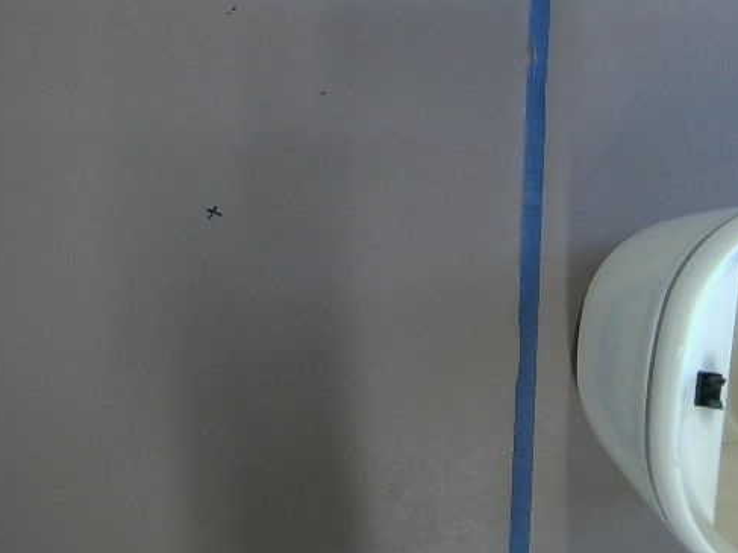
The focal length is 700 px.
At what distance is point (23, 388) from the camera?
0.38m

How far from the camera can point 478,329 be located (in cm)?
36.8

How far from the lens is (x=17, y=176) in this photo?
1.223ft

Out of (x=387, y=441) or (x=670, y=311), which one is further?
(x=387, y=441)

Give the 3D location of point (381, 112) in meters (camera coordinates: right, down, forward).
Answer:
(0.006, -0.086, 0.363)

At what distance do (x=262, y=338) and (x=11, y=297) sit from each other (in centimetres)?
14.0

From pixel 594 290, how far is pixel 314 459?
169 mm

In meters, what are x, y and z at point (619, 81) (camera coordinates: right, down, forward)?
(0.127, -0.100, 0.358)

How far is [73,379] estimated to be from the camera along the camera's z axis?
37.8 centimetres

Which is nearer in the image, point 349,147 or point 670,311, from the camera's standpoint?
point 670,311

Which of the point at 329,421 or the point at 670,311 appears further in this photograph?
the point at 329,421

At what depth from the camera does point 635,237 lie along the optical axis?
0.34m

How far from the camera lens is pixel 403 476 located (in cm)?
37.4

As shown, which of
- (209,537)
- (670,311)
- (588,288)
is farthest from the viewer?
(209,537)

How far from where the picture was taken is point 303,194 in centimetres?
36.8

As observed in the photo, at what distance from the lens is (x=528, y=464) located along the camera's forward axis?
371 mm

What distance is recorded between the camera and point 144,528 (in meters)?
0.38

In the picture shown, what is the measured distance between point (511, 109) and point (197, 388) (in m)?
0.22

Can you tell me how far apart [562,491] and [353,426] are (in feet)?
0.37

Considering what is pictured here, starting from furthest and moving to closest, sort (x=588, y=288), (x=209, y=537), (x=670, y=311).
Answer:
(x=209, y=537) → (x=588, y=288) → (x=670, y=311)

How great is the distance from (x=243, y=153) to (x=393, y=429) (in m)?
0.17

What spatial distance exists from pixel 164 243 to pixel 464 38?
191mm

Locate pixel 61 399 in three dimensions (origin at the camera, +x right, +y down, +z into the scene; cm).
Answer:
(-16.8, 6.7, 37.9)
